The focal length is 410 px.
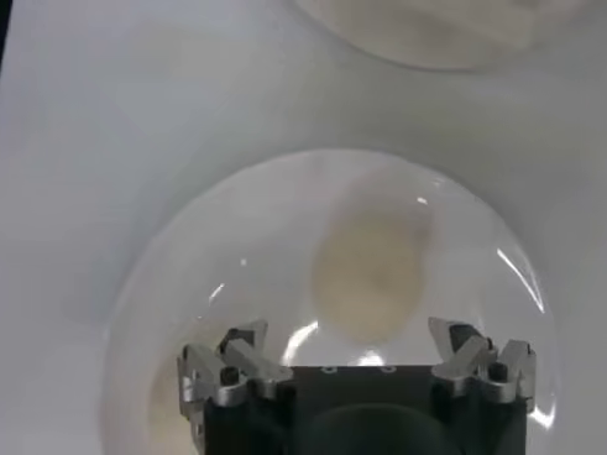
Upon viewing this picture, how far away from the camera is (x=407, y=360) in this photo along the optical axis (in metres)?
0.289

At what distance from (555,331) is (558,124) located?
16.3cm

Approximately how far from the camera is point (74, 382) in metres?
0.274

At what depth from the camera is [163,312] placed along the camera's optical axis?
267 millimetres

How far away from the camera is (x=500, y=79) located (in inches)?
11.97

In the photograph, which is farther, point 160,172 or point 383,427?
point 160,172

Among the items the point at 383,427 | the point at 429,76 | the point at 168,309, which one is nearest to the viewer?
the point at 383,427

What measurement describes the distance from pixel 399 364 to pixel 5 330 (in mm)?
264

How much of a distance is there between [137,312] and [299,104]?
17.6cm

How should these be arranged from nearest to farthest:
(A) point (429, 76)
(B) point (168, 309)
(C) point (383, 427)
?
(C) point (383, 427)
(B) point (168, 309)
(A) point (429, 76)

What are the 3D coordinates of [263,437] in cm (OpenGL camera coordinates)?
(-1.3, -7.0, -13.5)

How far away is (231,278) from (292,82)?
14.3cm

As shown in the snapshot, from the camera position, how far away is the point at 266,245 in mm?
276

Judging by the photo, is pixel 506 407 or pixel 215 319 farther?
pixel 215 319

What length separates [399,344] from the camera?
0.289 meters

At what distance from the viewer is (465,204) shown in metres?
0.275

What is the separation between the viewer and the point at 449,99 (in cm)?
30.0

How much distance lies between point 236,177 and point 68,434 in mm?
201

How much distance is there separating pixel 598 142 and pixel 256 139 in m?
0.271

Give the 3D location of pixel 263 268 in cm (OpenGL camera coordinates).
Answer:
(-2.6, -2.8, -27.8)

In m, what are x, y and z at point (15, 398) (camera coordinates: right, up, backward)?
(-0.185, -0.110, -0.271)

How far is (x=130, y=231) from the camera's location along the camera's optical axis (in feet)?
0.916
